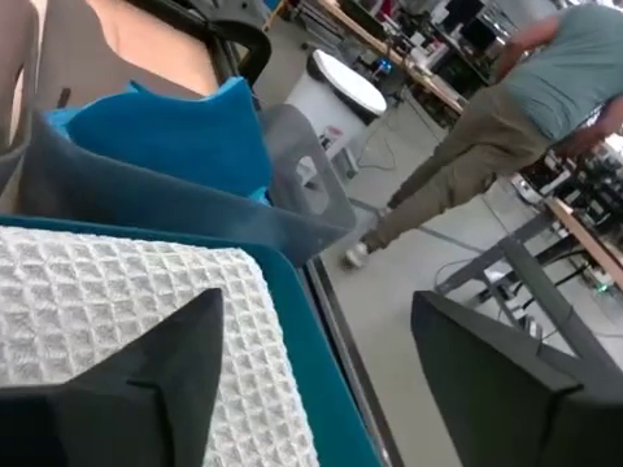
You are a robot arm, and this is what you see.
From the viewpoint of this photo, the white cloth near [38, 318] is eleven centimetres away.
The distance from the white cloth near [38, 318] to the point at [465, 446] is eleven centimetres.
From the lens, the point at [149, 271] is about fourteen centimetres away.
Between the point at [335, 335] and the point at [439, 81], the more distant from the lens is the point at [439, 81].
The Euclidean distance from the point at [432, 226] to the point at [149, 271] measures three hundred thirty-one centimetres.
